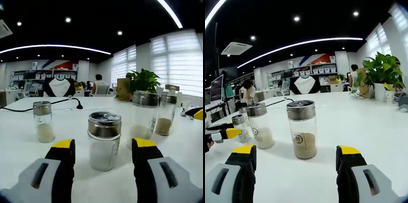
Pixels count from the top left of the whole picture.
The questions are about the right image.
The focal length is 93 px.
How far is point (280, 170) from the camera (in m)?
0.15
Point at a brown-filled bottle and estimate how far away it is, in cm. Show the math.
Pixel: (302, 129)
Edge pixels: (290, 131), (316, 128)
Apparent span = √((316 - 290)² + (131 - 128)²) = 26 px
Actual span ≈ 4.8 cm
Distance from the camera = focal length · actual span / apparent span = 93 · 4.8 / 26 = 17.2 cm
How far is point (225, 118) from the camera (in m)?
0.55
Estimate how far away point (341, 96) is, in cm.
78.8
